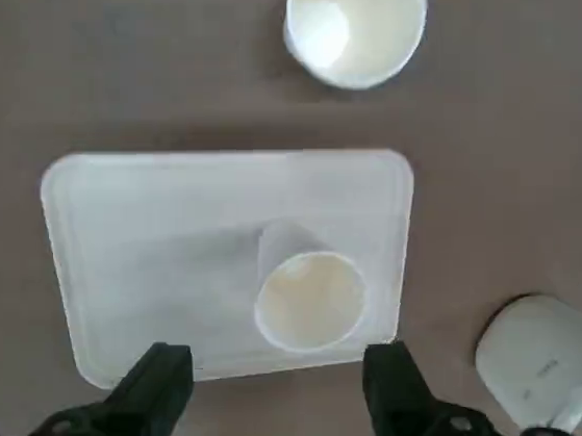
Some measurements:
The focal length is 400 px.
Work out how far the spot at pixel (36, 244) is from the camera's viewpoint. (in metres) 0.330 m
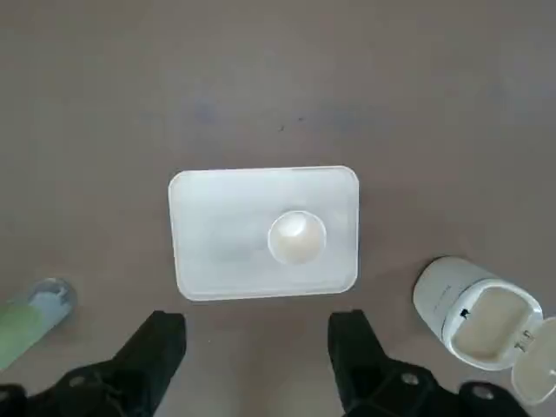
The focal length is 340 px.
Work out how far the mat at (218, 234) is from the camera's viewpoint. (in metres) 0.552 m
